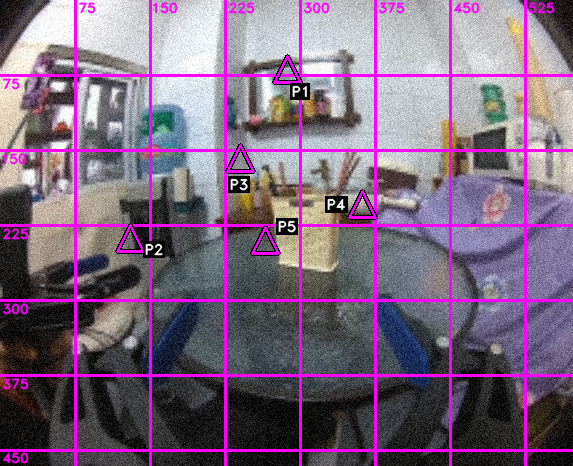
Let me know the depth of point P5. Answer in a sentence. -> The camera is separated from point P5 by 72.9cm.
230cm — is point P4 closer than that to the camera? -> yes
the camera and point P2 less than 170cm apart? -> yes
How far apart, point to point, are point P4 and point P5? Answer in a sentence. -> The 3D distance between point P4 and point P5 comes to 49.9cm.
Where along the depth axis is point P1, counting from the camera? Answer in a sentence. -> The z-distance from the camera to point P1 is 127.0cm.
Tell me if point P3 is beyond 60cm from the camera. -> yes
